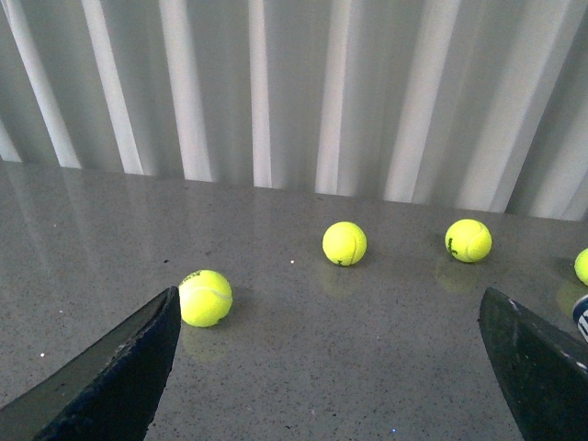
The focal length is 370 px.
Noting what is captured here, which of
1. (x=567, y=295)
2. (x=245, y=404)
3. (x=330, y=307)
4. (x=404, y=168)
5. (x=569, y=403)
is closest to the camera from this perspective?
(x=569, y=403)

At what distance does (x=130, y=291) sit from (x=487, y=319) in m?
0.48

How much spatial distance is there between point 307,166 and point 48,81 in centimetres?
53.6

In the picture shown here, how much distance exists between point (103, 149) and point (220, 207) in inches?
13.25

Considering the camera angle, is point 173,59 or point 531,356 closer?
point 531,356

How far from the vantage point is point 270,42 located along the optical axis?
0.62 metres

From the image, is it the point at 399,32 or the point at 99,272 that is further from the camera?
the point at 399,32

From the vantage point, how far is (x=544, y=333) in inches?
3.07

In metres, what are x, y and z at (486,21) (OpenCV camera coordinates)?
(0.310, -0.328, 0.583)

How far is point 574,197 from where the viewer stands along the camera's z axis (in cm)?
69.3

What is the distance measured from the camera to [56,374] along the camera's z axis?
67 millimetres

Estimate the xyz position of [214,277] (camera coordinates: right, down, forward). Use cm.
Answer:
(-9.4, 6.1, 43.7)

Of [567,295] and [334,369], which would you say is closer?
[334,369]

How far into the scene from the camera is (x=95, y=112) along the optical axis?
76.8 cm

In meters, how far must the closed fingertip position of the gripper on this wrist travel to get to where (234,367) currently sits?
0.34

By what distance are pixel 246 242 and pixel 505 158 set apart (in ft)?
1.63

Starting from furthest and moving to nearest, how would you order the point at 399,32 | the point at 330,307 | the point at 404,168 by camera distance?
the point at 404,168
the point at 399,32
the point at 330,307

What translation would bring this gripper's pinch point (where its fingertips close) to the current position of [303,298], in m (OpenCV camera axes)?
(0.005, 0.077, 0.399)

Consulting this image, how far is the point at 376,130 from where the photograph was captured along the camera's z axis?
27.80 inches

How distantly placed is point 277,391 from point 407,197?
501mm

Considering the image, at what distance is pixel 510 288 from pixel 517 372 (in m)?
0.54

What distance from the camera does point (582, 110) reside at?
2.034 ft

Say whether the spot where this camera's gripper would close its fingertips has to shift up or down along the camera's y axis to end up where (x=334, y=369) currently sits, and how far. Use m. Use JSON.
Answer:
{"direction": "down", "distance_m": 0.138}

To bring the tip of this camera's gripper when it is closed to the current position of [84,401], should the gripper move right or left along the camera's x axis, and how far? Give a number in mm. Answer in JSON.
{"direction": "left", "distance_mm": 44}

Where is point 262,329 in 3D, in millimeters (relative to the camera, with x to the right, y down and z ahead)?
(-38, 127, 449)

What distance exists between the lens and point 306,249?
0.60 metres

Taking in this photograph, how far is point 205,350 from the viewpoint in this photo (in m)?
0.42
